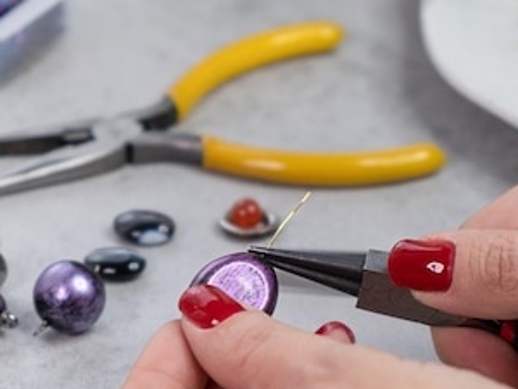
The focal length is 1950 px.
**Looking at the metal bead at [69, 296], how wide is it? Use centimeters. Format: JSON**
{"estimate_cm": 1.7}

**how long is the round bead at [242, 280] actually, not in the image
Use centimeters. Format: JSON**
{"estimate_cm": 1.8}

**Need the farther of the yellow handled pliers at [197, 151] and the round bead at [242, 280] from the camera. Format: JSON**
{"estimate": "yellow handled pliers"}

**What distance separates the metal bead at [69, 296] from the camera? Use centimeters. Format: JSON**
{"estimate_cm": 47.3}

